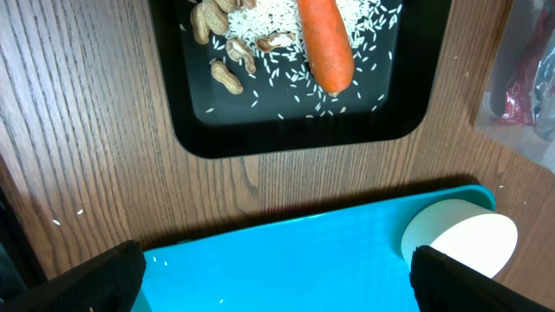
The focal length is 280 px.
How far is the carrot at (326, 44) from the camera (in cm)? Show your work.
Real size ≈ 2.9 cm
Edges: (307, 49), (349, 40)
Size in the image = sqrt((349 - 307)^2 + (49 - 40)^2) = 43 px
Depth = focal length * real size / size in the image = 280 * 2.9 / 43 = 18.9 cm
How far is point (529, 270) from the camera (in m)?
0.42
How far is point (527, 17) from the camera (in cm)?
22.3
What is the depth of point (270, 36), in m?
0.20
